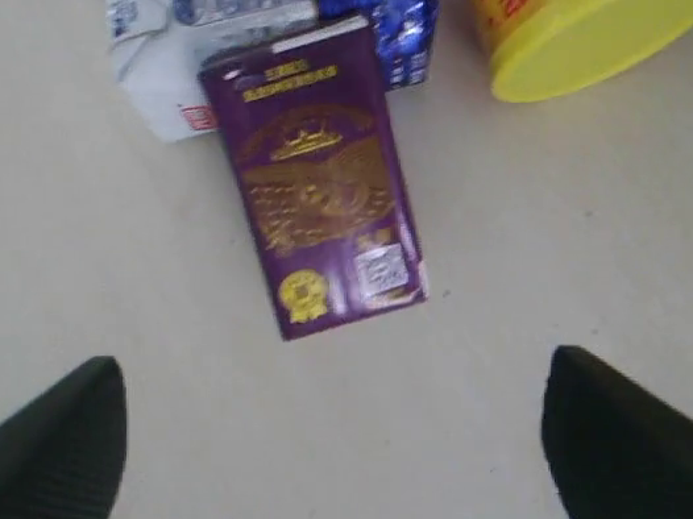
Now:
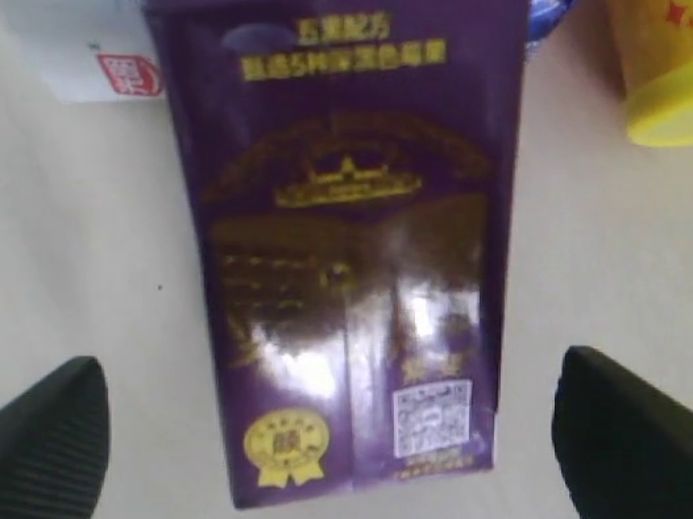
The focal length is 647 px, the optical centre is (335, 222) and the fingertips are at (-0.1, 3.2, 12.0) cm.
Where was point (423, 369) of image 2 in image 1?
[370, 240]
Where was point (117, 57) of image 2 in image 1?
[192, 108]
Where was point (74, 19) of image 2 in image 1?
[167, 92]
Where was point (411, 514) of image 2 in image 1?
[390, 339]
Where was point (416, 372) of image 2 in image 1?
[367, 242]
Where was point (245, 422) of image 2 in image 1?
[278, 282]
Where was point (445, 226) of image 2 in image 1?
[361, 156]
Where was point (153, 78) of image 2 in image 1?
[211, 116]
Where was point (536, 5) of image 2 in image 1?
[410, 34]
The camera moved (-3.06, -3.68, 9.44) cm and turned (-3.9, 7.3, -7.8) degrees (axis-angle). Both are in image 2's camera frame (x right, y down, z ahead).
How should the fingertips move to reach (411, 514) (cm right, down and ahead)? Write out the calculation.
In image 1: (390, 339)
Lens distortion: small
Without the rotation = (390, 339) rotated by (3.9, -7.3, 7.8) degrees = (294, 295)
Shift in y = 295 - 514 = -219 px
Pixels from centre = 295 - 222 = 73 px
Depth = (focal length · move down - pixels from centre · move ahead) / shift = (647 · (-3.68) - 73 · 9.44) / (-219) = (-2380.96 - 689.12) / (-219) = -3070.08 / (-219) = 14.0 cm
Right of the camera = (x - centre x) · depth / focal length = (411 - 335) · 14.0 / 647 = 1.6 cm
Down from the camera = (y - centre y) · depth / focal length = (514 - 222) · 14.0 / 647 = 6.3 cm
From the fingertips = (right, down, depth) - fingertips = (1.6, 6.3, 14.0) - (-0.1, 3.2, 12.0) = (1.7, 3.1, 2.0) cm
Between the fingers? no
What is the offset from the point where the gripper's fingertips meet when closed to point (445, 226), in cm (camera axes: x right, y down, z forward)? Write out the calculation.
In image 1: (361, 156)
Lens distortion: small
Without the rotation = (361, 156) rotated by (3.9, -7.3, 7.8) degrees = (290, 110)
Shift in x = 290 - 445 = -155 px
Pixels from centre = 290 - 335 = -45 px
Depth = (focal length · move right - pixels from centre · move ahead) / shift = (647 · (-3.06) - (-45) · 9.44) / (-155) = (-1979.82 - (-424.8)) / (-155) = -1555.02 / (-155) = 10.0 cm
Right of the camera = (x - centre x) · depth / focal length = (445 - 335) · 10.0 / 647 = 1.7 cm
Down from the camera = (y - centre y) · depth / focal length = (226 - 222) · 10.0 / 647 = 0.1 cm
From the fingertips = (right, down, depth) - fingertips = (1.7, 0.1, 10.0) - (-0.1, 3.2, 12.0) = (1.8, -3.1, -2.0) cm
Between the fingers? no
